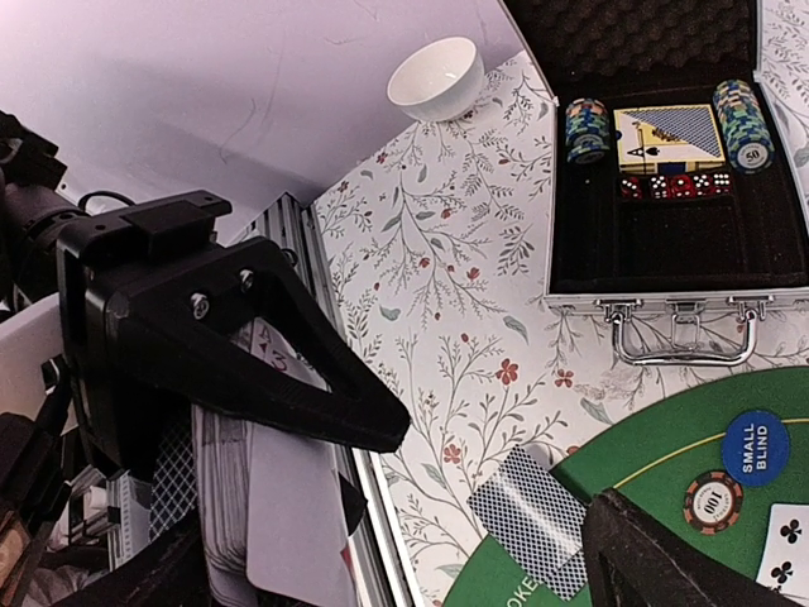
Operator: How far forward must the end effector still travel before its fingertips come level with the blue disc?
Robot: 81 mm
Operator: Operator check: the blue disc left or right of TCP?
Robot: right
